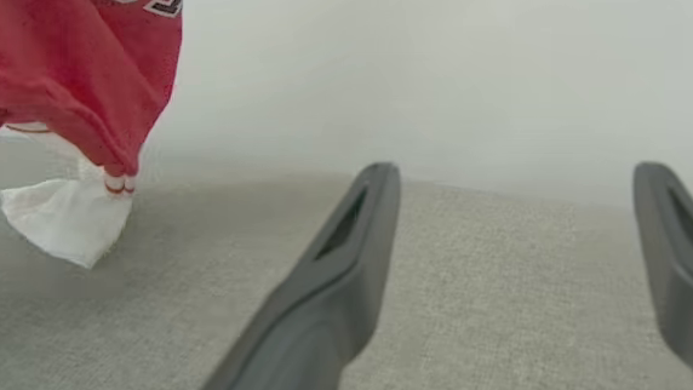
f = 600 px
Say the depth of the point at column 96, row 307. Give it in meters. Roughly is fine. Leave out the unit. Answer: 0.35
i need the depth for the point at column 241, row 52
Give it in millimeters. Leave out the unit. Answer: 661
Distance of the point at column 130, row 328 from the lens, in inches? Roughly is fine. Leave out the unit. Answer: 13
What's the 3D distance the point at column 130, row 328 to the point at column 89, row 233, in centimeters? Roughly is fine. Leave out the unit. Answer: 7
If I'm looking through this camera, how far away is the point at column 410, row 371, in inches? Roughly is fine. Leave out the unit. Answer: 11
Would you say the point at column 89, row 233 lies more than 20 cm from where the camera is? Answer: yes
